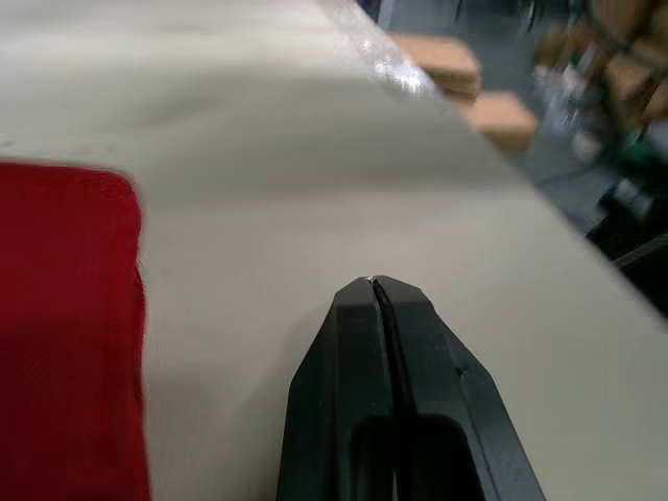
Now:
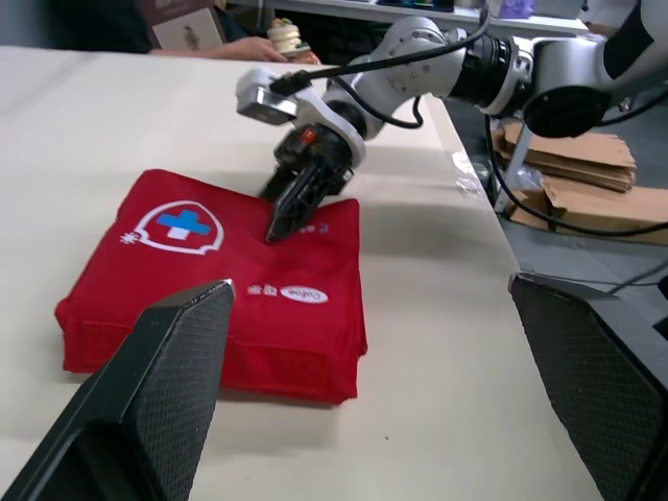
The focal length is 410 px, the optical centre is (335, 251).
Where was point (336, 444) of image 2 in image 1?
out of view
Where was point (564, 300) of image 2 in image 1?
on the gripper
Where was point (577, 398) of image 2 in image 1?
on the gripper
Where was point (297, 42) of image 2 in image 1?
out of view
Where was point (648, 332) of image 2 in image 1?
on the gripper
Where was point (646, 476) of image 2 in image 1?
on the gripper
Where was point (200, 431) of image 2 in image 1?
on the gripper
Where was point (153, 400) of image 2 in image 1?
on the gripper
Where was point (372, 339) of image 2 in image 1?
out of view
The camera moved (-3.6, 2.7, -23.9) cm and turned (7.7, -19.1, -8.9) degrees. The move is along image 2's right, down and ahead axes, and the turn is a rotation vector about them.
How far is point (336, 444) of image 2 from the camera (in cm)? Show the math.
Match in image 1: out of view, so can't triangulate
Estimated depth ≈ 21.7 cm
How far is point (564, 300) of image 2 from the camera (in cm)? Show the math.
Match in image 1: it moves with the camera, so can't triangulate
Estimated depth ≈ 8.0 cm
